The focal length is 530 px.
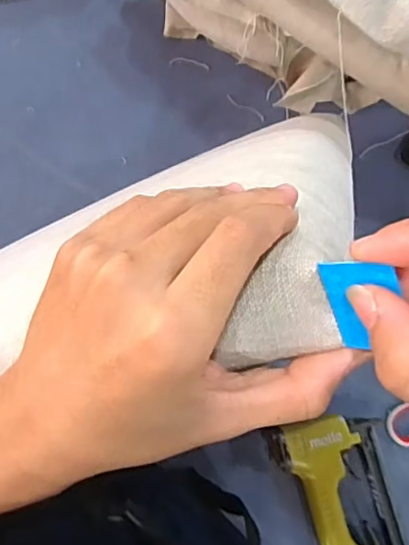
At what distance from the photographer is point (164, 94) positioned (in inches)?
30.05

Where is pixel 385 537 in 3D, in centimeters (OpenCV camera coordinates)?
(19.9, 29.5, 72.6)

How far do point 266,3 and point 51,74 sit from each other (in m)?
0.36

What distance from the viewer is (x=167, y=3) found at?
77.0 centimetres

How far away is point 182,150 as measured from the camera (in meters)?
0.75

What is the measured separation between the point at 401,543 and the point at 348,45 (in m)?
0.57

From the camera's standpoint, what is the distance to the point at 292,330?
216 mm

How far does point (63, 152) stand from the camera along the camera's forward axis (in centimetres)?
73.1

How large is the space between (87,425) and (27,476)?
39 mm

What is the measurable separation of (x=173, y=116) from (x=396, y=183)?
34.0 centimetres

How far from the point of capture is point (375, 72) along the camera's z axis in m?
0.56

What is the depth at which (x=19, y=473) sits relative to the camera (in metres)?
0.22

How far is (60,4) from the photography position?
75.4 centimetres

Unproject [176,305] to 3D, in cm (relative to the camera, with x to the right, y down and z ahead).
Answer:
(-1.0, 0.9, 18.0)

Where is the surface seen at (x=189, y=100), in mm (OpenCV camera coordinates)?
(-24, -262, 769)

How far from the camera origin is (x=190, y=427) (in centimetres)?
21.4
